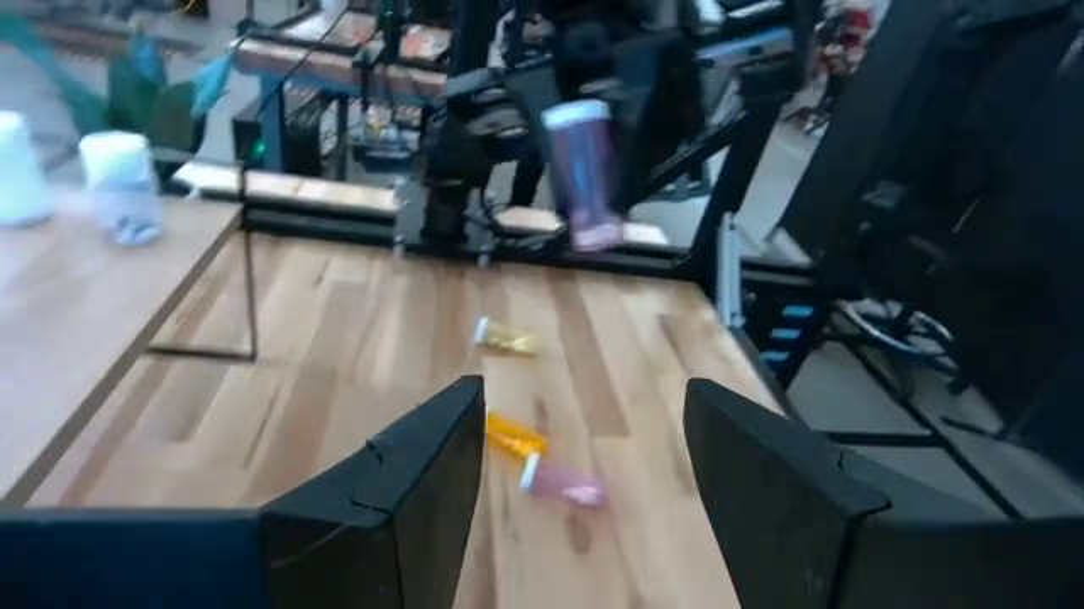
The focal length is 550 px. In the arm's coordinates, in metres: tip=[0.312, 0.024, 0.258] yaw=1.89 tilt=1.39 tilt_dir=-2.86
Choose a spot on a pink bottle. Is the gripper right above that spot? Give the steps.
Pink bottle: at (581, 170)
Going straight down, the gripper lands: below the picture
Error right in the picture ≈ 0.006 m
Error up in the picture ≈ 0.162 m
Picture right, in the arm's axes = (cos(yaw), sin(yaw)) = (cos(1.89), sin(1.89)) = (-0.314, 0.949)
Picture up, in the arm's axes = (-sin(yaw), cos(yaw)) = (-0.949, -0.314)
Move = error right · picture right + error up · picture up = 0.006 · (-0.314, 0.949) + 0.162 · (-0.949, -0.314) = (-0.156, -0.045) m
New position = tip + move = (0.312, 0.024) + (-0.156, -0.045) = (0.156, -0.021) m
Length of the move = √((-0.156)² + (-0.045)²) = 0.162 m
Lined up (within 0.02 m)? 0.162 ≥ 0.02, so no
